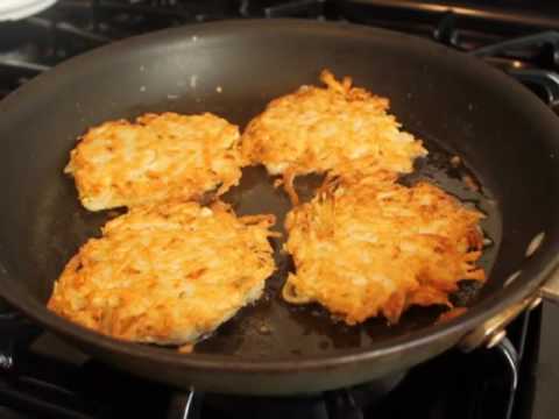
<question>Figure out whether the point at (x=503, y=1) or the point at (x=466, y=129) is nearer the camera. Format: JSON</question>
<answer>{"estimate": "point at (x=466, y=129)"}</answer>
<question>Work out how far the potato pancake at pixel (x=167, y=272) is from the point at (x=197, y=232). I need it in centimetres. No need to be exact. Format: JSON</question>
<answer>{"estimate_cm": 3}</answer>
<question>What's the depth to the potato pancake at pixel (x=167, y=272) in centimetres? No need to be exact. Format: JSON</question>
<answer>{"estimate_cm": 49}</answer>
